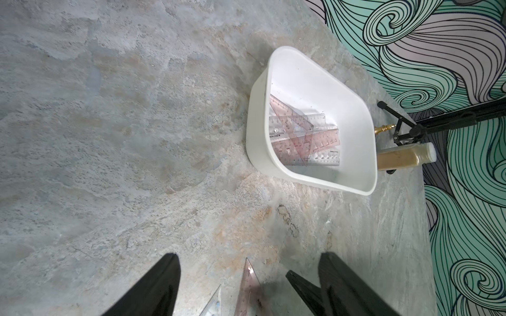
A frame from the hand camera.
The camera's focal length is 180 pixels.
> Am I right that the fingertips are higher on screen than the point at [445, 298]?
yes
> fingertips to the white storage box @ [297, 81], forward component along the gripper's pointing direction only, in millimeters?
242
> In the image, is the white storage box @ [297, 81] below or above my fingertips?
above
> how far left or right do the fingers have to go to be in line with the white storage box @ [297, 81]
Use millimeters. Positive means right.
77
